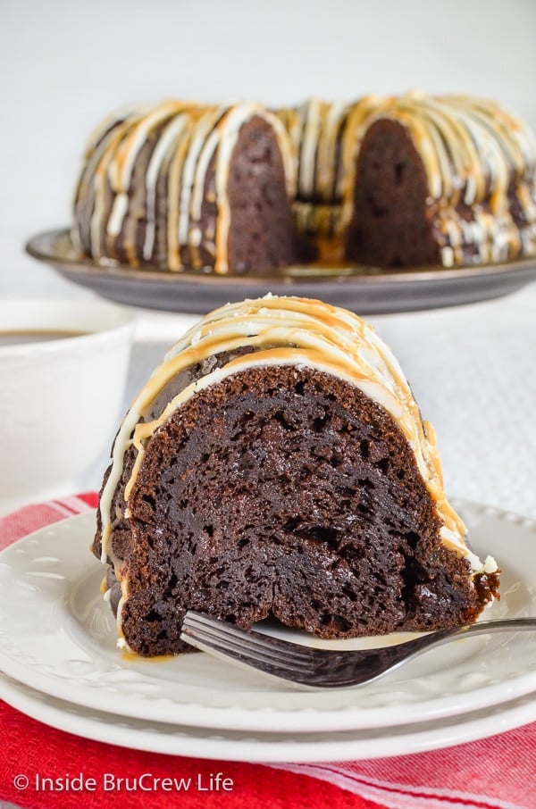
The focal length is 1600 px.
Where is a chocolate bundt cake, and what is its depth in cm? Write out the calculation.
Pixel: (282, 488)
Edges: (114, 442), (493, 560)
Apparent size = √((493 − 114)² + (560 − 442)²) = 397 px
Real size ≈ 9.6 cm
Depth = focal length × real size ÷ apparent size = 1600 × 9.6 ÷ 397 = 38.7 cm
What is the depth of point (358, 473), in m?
0.388
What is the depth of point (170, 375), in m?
0.381
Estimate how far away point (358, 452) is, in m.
0.386
